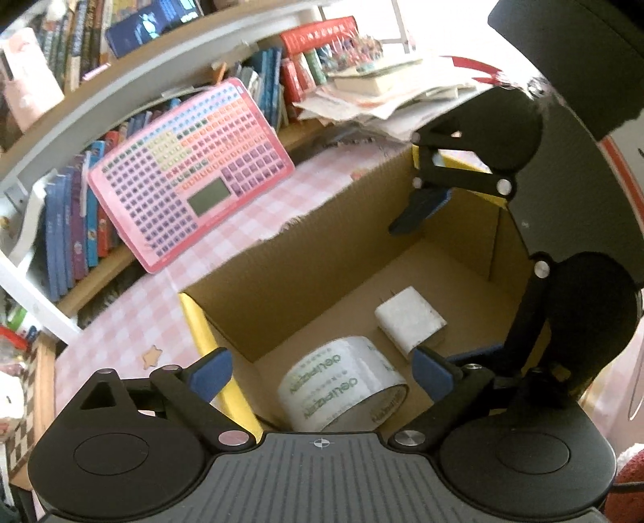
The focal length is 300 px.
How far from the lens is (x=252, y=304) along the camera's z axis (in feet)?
0.795

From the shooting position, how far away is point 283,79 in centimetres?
52.3

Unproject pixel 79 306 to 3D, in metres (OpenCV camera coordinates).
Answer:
(-0.457, 0.054, 0.425)

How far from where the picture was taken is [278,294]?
0.253 m

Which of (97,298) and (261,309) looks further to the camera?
(97,298)

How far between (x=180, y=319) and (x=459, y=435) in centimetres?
37.3

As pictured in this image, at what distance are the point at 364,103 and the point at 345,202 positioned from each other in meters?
0.293

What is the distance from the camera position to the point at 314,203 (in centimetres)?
43.8

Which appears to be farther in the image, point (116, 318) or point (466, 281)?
point (116, 318)

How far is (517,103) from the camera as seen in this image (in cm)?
8.9

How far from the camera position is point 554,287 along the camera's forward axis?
93 millimetres

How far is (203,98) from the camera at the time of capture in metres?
0.421

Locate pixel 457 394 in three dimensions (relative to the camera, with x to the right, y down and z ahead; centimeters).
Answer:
(4.0, 3.5, 7.8)

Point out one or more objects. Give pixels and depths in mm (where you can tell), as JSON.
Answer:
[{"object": "white charger block", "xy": [410, 324], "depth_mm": 237}, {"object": "clear tape roll", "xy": [342, 386]}, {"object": "pink checked tablecloth", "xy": [133, 322], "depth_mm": 386}, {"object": "bookshelf", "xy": [69, 241], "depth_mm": 408}, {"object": "cardboard box", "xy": [305, 281], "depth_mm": 263}, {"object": "pink keypad board", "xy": [189, 177], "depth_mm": 442}]

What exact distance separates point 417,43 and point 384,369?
74.1 centimetres

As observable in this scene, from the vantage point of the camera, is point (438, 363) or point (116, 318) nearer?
point (438, 363)

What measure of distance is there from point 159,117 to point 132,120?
5.2cm

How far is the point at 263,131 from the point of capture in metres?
0.481
